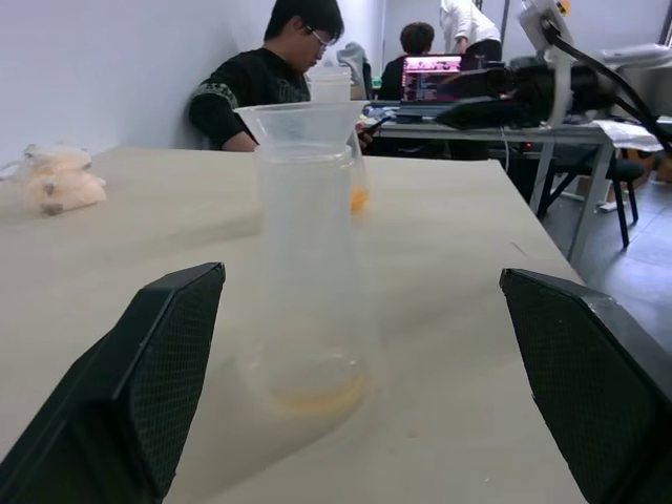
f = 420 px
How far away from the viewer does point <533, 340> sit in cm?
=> 8.7 cm
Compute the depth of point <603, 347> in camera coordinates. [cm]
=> 6.6 cm
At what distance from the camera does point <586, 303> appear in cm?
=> 7.2 cm
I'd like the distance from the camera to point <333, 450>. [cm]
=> 19.0 cm
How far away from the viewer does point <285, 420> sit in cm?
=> 20.7 cm
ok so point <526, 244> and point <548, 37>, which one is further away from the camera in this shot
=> Point <526, 244>
